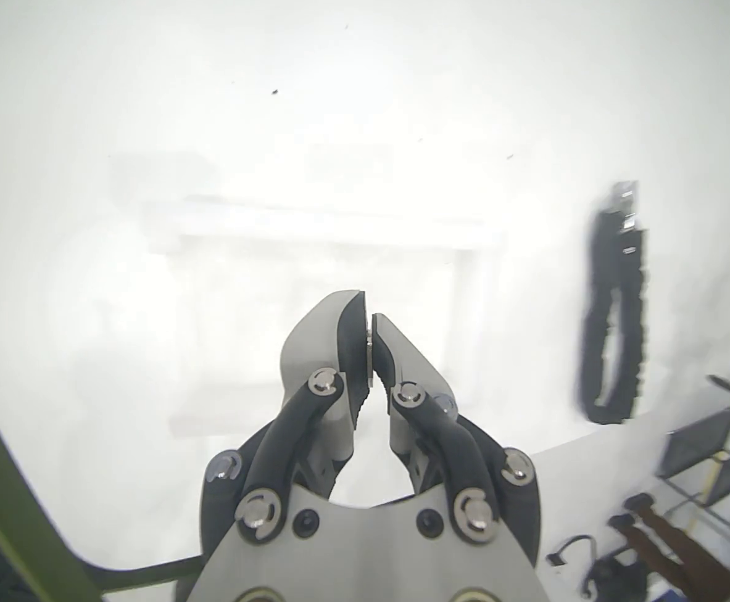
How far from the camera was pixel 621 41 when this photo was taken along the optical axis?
0.267 m

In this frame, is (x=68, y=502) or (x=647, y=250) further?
(x=647, y=250)

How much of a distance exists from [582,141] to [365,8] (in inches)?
9.07

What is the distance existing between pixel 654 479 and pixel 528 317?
8.643ft

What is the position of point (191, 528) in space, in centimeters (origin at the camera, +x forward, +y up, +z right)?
(26.9, -22.4, -17.1)

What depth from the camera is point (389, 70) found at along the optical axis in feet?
0.744

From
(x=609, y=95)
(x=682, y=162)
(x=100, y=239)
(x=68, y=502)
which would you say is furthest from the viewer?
(x=682, y=162)

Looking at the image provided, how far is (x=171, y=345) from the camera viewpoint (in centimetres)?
22.9

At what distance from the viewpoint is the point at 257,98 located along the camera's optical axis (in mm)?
211

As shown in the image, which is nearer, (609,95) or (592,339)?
(609,95)

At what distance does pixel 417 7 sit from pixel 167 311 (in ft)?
0.993

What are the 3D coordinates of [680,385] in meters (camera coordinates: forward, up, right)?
(0.404, -0.126, 0.479)

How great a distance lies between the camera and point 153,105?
0.196m

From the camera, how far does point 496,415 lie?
0.330m

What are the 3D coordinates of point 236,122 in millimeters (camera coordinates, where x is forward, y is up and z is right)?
(210, 127, -92)

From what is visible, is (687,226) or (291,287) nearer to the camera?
(291,287)

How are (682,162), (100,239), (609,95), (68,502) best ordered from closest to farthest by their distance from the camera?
(100,239), (68,502), (609,95), (682,162)

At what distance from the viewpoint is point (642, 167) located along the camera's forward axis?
0.997 feet

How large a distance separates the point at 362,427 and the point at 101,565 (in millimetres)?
298

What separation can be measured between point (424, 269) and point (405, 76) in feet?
0.507

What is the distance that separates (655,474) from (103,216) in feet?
9.687

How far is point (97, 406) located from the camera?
225 mm

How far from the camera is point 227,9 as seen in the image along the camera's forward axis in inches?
7.66
